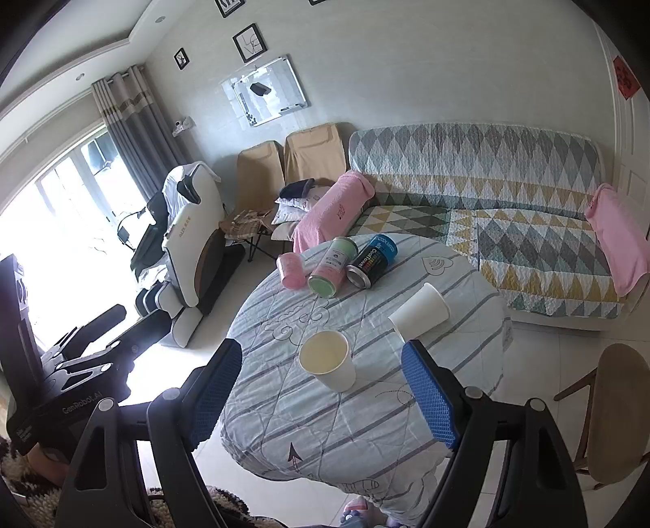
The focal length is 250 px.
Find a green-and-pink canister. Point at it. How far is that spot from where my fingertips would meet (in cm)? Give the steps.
Where the fingertips would meet: at (322, 347), depth ~ 12.9 cm
Green-and-pink canister: at (326, 279), depth ~ 50.6 cm
Ahead = object depth - fingertip depth = 50.6 - 12.9 = 37.7 cm
Right of the fingertips ~ 1.1 cm
Down from the fingertips ~ -3.4 cm
Total distance = sqrt(ahead**2 + right**2 + down**2) = sqrt(37.7**2 + 1.1**2 + (-3.4)**2) = 37.9 cm
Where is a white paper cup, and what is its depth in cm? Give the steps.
Pixel: (323, 356)
Opposite edges: (317, 379), (346, 338)
Apparent size = sqrt((346 - 317)**2 + (379 - 338)**2) = 50 px
Real size ~ 7.0 cm
Distance = focal length * real size / apparent size = 250 * 7.0 / 50 = 35.0 cm
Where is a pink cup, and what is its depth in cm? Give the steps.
Pixel: (289, 262)
Opposite edges: (287, 252), (295, 288)
Apparent size = sqrt((295 - 287)**2 + (288 - 252)**2) = 37 px
Real size ~ 8.9 cm
Distance = focal length * real size / apparent size = 250 * 8.9 / 37 = 60.1 cm
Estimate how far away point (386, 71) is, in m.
1.065
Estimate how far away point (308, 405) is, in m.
0.372
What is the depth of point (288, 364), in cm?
44.8
